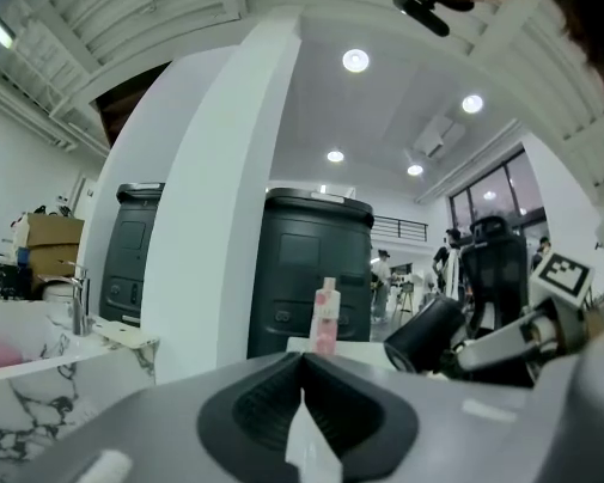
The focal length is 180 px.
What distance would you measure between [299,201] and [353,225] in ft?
0.819

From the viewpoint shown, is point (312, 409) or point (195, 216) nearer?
point (312, 409)

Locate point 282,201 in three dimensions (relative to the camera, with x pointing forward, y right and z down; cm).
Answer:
(70.2, -7.4, -15.8)

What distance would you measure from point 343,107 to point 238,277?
5.446 metres

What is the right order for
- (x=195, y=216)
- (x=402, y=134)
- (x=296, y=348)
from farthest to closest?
(x=402, y=134)
(x=296, y=348)
(x=195, y=216)

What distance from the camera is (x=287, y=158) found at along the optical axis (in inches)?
234.06

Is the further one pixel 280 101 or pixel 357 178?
pixel 357 178

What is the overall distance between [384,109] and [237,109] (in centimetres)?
538.6

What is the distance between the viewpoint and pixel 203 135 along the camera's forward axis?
0.428m

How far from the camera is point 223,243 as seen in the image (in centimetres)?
36.0

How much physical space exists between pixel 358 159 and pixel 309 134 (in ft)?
6.090

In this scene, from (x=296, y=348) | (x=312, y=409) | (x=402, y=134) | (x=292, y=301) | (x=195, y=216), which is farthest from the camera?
(x=402, y=134)

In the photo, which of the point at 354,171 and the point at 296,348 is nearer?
the point at 296,348

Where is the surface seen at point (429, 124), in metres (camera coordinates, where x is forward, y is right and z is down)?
(4.042, 3.523, -3.330)

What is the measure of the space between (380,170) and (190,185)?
6922 mm

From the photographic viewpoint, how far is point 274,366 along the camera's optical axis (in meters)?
0.078

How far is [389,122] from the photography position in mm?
4427

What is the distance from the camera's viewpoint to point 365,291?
0.705 metres

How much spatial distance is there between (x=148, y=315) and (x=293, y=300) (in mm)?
457

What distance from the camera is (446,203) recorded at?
550.9 centimetres

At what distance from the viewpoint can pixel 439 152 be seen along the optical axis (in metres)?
4.726

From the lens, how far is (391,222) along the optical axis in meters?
6.279

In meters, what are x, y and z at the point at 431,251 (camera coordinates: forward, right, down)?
(5.847, 4.749, 0.273)
